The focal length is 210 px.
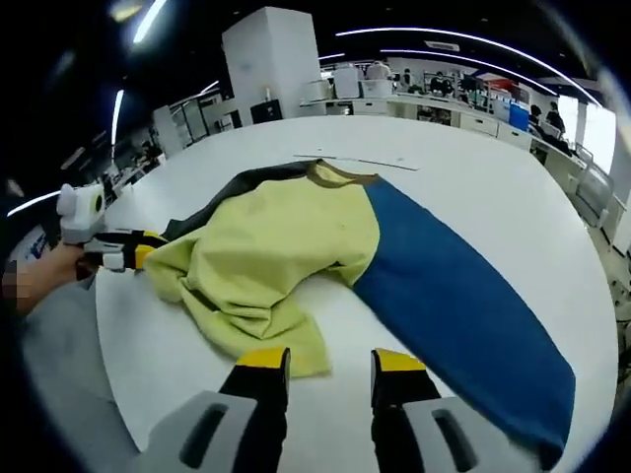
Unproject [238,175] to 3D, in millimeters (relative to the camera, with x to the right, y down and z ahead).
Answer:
(-159, -139, 337)

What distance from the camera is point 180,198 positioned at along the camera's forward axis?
433 mm

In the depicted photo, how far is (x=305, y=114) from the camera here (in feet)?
7.866

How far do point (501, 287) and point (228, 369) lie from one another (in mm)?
263

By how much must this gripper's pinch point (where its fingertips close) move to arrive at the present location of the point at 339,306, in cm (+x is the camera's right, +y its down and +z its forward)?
(0.0, -1.0, 4.1)

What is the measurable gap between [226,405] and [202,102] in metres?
6.978

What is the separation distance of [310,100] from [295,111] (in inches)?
10.38

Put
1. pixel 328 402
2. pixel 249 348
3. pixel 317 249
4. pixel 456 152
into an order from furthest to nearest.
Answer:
pixel 456 152 → pixel 317 249 → pixel 249 348 → pixel 328 402

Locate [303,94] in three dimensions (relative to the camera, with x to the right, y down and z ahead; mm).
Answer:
(-300, -2115, 2183)

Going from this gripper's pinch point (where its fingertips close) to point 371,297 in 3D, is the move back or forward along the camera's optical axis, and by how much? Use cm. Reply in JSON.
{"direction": "forward", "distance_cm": 4.3}

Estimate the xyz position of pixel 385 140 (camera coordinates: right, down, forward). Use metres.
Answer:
(0.157, -0.291, 0.469)

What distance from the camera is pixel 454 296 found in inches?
6.10

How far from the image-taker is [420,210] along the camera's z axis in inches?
9.64

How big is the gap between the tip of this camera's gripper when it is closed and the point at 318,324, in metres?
0.036

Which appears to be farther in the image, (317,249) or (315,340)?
(317,249)

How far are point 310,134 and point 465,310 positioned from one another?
2.130ft

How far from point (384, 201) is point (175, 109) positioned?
693.4cm

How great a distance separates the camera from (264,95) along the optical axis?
2.094 metres

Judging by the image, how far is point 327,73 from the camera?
3.371 meters

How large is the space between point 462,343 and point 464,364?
1.7cm

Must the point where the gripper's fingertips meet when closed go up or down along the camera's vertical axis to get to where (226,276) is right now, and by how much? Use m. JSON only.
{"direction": "up", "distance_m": 0.034}

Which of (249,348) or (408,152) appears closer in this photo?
(249,348)

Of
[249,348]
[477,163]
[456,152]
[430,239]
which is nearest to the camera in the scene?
[249,348]

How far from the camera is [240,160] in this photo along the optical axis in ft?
1.750

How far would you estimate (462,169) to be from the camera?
0.327 m

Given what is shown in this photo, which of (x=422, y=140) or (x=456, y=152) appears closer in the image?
(x=456, y=152)

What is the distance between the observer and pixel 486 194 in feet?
0.866
